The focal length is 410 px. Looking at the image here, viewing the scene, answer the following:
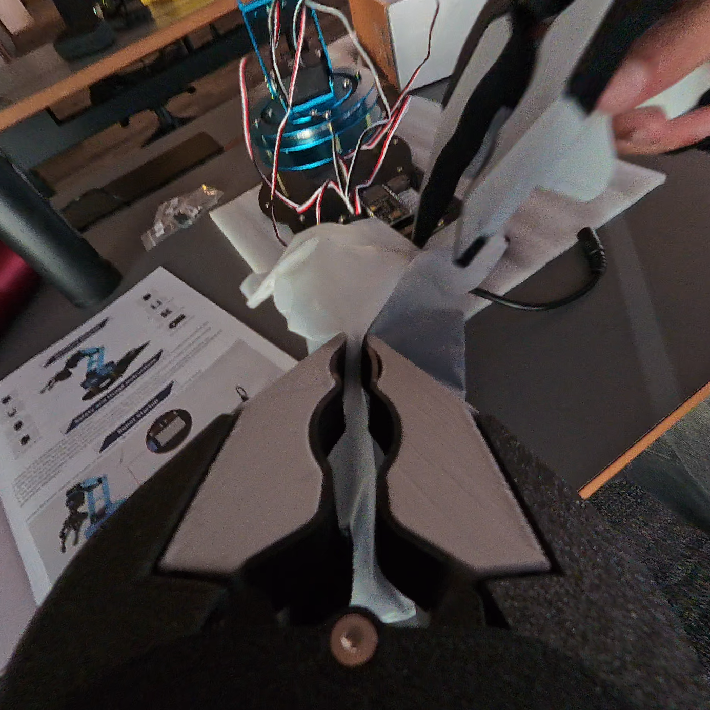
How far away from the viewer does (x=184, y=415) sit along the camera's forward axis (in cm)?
29.6

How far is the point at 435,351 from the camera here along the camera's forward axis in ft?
0.565

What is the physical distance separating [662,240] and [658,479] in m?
0.227

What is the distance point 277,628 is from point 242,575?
0.040ft

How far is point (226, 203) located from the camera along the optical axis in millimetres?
464

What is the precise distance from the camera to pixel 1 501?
0.951 feet

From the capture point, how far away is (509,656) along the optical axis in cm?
4.8

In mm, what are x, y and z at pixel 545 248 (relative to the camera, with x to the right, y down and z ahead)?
(136, -75, 296)

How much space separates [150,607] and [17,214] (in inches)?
16.42

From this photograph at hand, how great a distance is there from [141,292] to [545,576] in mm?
435

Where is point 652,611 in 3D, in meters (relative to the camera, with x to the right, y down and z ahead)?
(0.042, 0.036, 0.056)

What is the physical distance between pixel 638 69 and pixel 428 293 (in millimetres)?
109

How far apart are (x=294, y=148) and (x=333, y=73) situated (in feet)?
0.337

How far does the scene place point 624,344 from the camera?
23.7 centimetres

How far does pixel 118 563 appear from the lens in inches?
2.48

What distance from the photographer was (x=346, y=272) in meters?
0.155

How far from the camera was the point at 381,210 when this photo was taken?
309 millimetres

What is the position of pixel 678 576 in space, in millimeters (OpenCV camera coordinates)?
(577, 396, 711)
